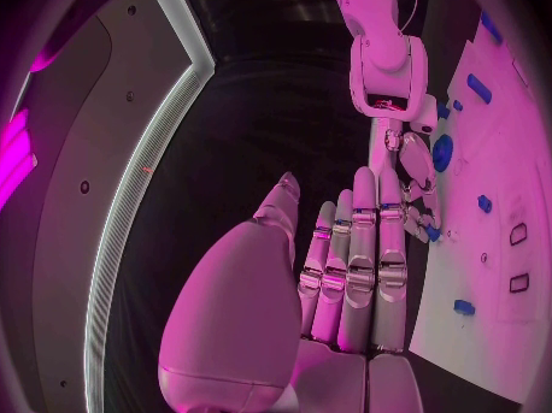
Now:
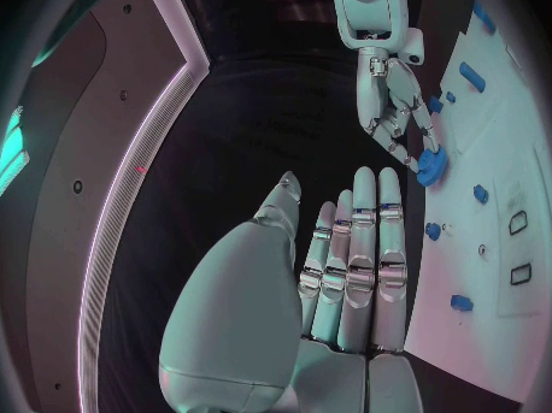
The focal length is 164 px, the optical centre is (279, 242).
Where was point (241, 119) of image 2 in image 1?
[248, 120]
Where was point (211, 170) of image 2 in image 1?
[218, 170]
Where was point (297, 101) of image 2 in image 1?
[303, 102]
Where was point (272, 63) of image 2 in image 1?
[278, 63]
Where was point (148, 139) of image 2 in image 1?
[155, 138]
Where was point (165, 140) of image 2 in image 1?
[171, 140]
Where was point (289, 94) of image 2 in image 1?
[296, 95]
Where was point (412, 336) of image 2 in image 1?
[417, 338]
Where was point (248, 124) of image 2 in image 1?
[255, 125]
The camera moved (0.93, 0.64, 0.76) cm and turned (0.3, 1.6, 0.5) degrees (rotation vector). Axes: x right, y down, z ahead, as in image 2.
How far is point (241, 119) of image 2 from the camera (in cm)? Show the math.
Match in image 1: (248, 120)
Lens distortion: too large to triangulate
Depth by eye ≈ 88.4 cm
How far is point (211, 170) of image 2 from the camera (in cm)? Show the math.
Match in image 1: (218, 170)
Lens distortion: too large to triangulate
Depth by eye ≈ 83.3 cm
